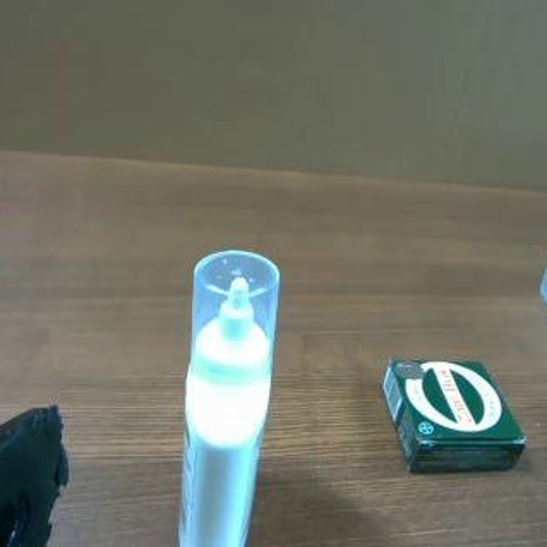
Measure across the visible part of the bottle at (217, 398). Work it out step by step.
True span ≈ 2.8 cm
Edge pixels: (186, 396), (268, 403)
Span in pixels = √((268 − 186)² + (403 − 396)²) = 82 px
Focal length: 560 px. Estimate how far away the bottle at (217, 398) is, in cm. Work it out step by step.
Depth = focal length × true span / span in pixels = 560 × 2.8 / 82 = 19.1 cm
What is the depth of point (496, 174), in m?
0.678
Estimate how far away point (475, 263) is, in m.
0.516
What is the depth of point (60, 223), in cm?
46.2
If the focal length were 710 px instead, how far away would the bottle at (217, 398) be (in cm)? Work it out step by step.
Depth = focal length × true span / span in pixels = 710 × 2.8 / 82 = 24.2 cm
